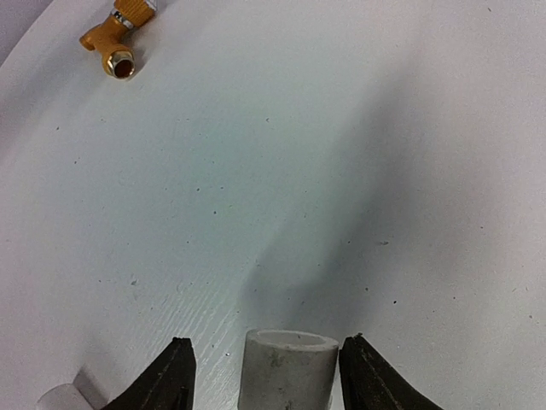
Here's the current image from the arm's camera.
Question: Would moving the white pipe fitting near column 288, row 366 a bit to the right, as the camera sees it, bring it sideways closer to the orange faucet near column 130, row 14?
Answer: No.

Question: Suppose both were swapped for identical balls at the same spots. Which ball would appear tinier, the orange faucet near column 130, row 14 or the white pipe fitting near column 288, row 366?
Answer: The orange faucet.

Question: A speaker who always confuses left and right asks for 'the right one' of the white pipe fitting near column 288, row 366 and the orange faucet near column 130, row 14 in this picture. Which do they actually want, the white pipe fitting near column 288, row 366 or the orange faucet near column 130, row 14?
Answer: The orange faucet.

Question: Pulled directly away from the camera, would the orange faucet near column 130, row 14 lead the way ahead of the white pipe fitting near column 288, row 366?
Answer: Yes.

